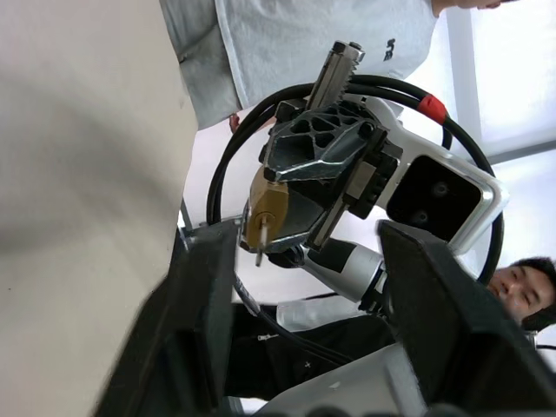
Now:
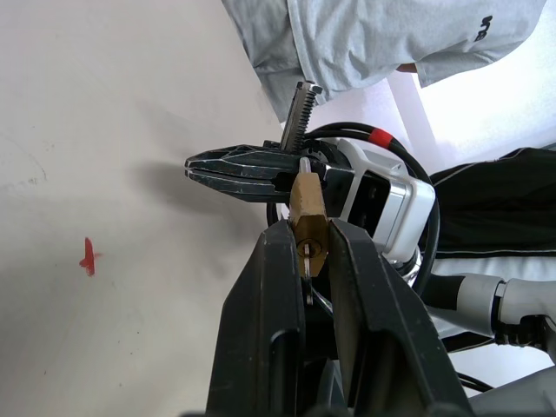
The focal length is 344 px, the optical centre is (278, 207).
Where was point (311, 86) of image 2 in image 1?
moved
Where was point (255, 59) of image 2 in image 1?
[182, 49]
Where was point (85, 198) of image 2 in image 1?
out of view
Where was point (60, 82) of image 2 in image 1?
out of view
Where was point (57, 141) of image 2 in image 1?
out of view
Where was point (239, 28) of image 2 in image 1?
[169, 13]
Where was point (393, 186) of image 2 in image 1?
moved
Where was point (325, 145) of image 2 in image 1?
moved
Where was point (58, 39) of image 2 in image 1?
out of view
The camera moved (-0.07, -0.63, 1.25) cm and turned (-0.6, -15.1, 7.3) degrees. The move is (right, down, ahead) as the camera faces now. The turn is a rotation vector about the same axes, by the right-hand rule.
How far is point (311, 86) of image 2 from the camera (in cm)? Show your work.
Match in image 1: it moved, so can't triangulate
Depth ~ 20.9 cm
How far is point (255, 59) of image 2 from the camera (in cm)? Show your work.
Match in image 1: (182, 49)
Lens distortion: small
With the camera's turn undone = (182, 49) rotated by (0.6, 15.1, -7.3) degrees = (256, 59)
Shift in x = 256 - 255 = 1 px, too small to triangulate
Depth ~ 64.9 cm
